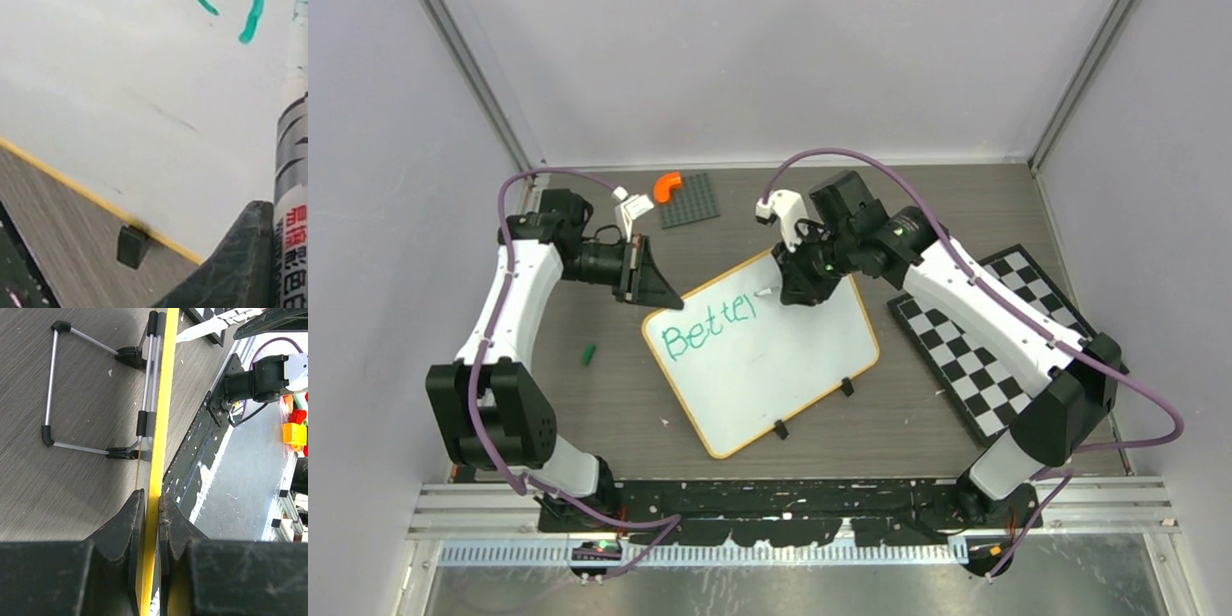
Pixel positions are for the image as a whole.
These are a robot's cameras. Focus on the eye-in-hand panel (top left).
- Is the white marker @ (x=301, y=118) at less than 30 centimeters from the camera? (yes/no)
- yes
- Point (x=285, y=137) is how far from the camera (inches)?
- about 5.3 inches
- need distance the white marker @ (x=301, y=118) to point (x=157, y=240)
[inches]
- about 9.7 inches
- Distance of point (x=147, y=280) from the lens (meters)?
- about 0.407 meters
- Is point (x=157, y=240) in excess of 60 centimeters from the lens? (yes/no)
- no
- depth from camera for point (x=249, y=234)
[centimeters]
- about 12.3 centimeters
